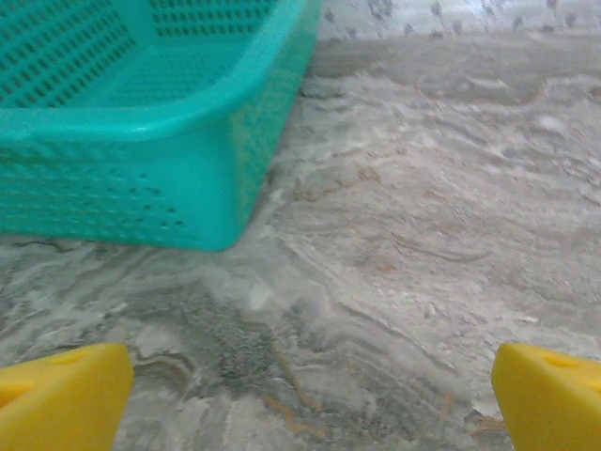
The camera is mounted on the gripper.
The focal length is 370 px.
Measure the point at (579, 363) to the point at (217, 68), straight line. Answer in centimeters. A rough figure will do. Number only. 37
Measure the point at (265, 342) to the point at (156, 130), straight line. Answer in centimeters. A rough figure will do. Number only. 10
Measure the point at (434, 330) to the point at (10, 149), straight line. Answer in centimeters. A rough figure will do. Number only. 18
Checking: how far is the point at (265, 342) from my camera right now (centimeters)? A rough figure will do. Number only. 17
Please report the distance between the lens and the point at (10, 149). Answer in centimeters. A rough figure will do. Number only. 13
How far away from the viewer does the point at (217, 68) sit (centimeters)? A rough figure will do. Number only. 36
